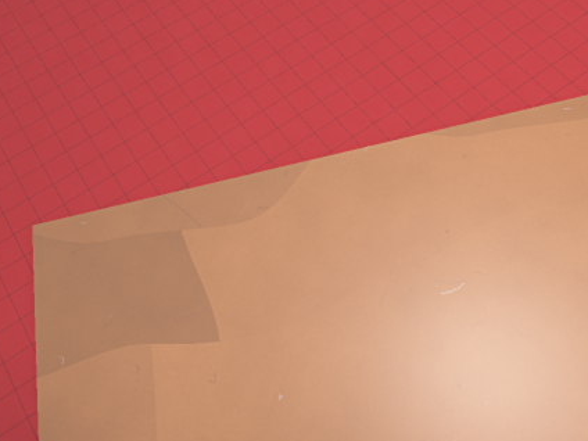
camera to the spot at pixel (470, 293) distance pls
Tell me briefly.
Close to 197 millimeters.
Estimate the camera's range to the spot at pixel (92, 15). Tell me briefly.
I'd say 261 millimeters.
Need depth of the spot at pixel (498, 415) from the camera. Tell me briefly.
It's roughly 181 millimeters from the lens.
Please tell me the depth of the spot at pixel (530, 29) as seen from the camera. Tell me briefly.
That's 242 millimeters.
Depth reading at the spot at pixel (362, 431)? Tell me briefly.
It's about 181 millimeters away.
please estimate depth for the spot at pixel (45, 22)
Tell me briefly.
Roughly 261 millimeters.
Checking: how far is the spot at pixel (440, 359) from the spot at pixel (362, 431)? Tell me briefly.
Straight line: 36 millimeters.
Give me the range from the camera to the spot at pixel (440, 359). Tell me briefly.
Estimated at 189 millimeters.
